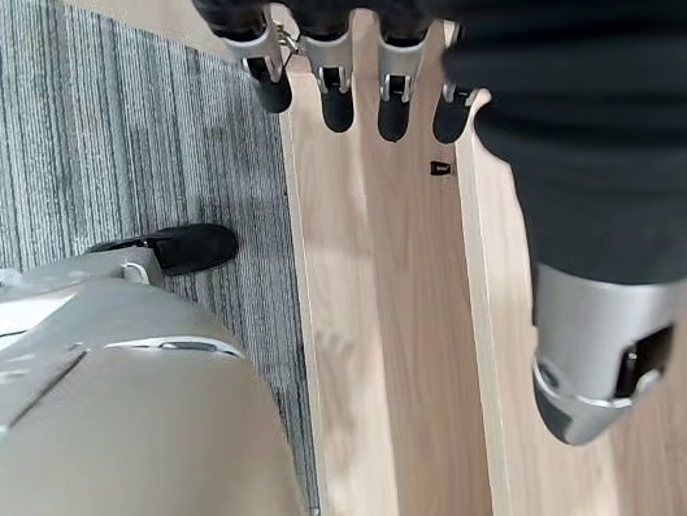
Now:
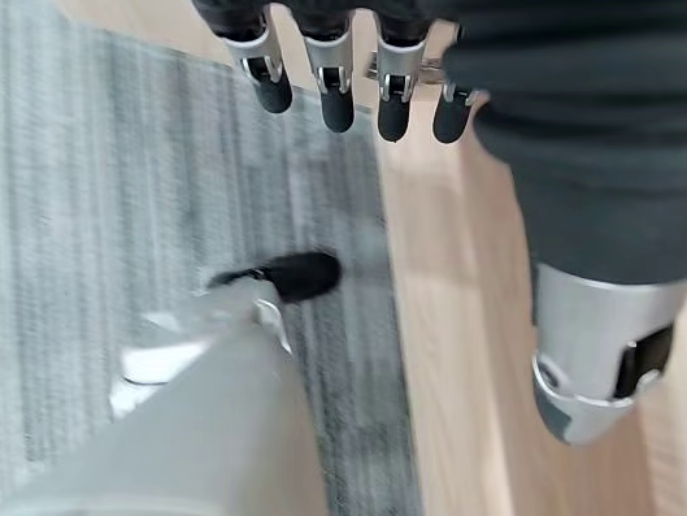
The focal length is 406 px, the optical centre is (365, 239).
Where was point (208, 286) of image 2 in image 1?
[88, 257]
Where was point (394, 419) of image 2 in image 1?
[290, 382]
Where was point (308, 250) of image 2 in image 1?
[201, 221]
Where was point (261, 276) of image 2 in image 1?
[145, 245]
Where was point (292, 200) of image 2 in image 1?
[185, 169]
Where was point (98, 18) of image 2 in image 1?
out of view
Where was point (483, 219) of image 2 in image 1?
[378, 194]
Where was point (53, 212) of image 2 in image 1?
out of view
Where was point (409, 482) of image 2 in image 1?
[304, 443]
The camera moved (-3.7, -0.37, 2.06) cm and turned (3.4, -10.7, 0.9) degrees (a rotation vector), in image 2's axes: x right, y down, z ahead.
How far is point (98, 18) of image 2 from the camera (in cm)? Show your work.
Same point in image 1: out of view, so can't triangulate
Estimated depth ≈ 53.6 cm
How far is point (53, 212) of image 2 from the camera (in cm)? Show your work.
Same point in image 1: out of view, so can't triangulate
Estimated depth ≈ 54.9 cm
